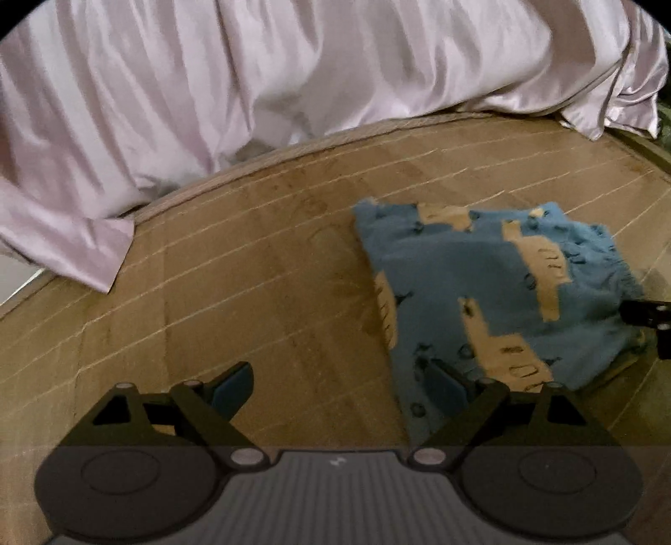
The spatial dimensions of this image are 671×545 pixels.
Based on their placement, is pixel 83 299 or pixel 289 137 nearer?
pixel 83 299

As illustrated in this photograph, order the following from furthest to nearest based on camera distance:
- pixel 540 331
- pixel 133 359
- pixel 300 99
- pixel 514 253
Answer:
pixel 300 99
pixel 133 359
pixel 514 253
pixel 540 331

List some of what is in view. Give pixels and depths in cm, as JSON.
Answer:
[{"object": "pants", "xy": [495, 294], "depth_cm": 16.4}]

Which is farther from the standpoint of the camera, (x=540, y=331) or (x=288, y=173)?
(x=288, y=173)

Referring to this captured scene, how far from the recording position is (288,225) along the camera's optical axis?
0.294 m

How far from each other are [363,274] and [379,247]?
31 millimetres

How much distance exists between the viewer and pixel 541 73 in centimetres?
37.0

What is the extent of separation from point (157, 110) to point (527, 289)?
467 mm

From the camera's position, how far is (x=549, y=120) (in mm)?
457

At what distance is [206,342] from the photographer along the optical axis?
212 millimetres

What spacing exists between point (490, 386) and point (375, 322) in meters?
0.117

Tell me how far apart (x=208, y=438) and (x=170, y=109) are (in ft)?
1.457

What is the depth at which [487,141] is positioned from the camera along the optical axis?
386 millimetres

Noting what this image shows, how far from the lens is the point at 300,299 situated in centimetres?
22.8

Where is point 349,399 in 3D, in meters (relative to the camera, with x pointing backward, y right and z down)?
(-0.170, 0.006, 0.063)

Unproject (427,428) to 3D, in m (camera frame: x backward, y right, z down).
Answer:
(-0.136, 0.043, 0.067)

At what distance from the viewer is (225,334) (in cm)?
21.5

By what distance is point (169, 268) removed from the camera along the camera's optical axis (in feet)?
0.911
